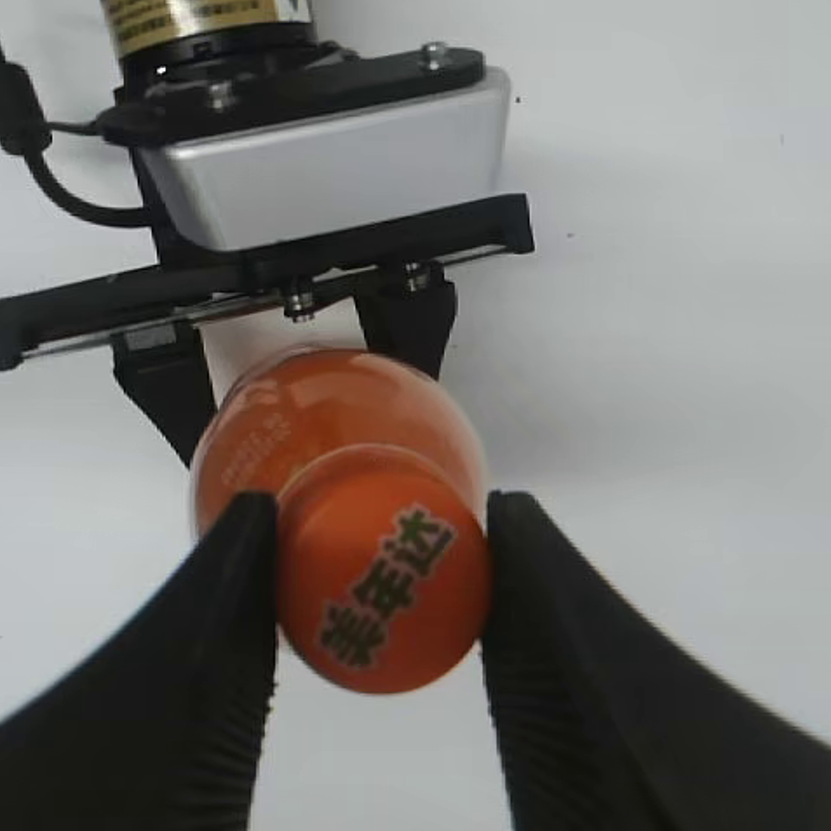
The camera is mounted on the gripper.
how far is the bottle off the gripper centerline, left or right?
Answer:
Left: 0.2cm
How far would my fingertips travel in a straight line to get to the orange cap?
Answer:
Approximately 1.6cm
How big a vertical shift, in the gripper's frame, aims the gripper at the bottle?
Answer:
Up: 1.7cm
